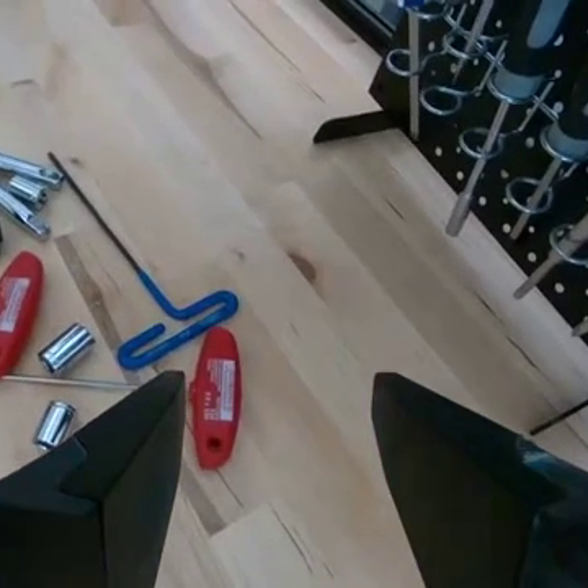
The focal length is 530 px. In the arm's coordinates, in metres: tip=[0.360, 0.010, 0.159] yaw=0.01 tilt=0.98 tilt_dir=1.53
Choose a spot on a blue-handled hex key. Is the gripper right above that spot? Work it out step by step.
Blue-handled hex key: pixel (139, 351)
Where the gripper would land: (222, 542)
Gap right in the picture ≈ -0.048 m
Gap up in the picture ≈ 0.095 m
Picture right, in the arm's axes = (cos(yaw), sin(yaw)) = (cos(0.01), sin(0.01)) = (1.000, 0.010)
Picture up, in the arm's axes = (-sin(yaw), cos(yaw)) = (-0.010, 1.000)
Move = gap right * picture right + gap up * picture up = -0.048 * (1.000, 0.010) + 0.095 * (-0.010, 1.000) = (-0.049, 0.095) m
Goal = tip + move = (0.360, 0.010) + (-0.049, 0.095) = (0.311, 0.105) m
Distance to move = sqrt((-0.049)^2 + 0.095^2) = 0.107 m
Lined up (within 0.02 m)? 0.107 >= 0.02, so no
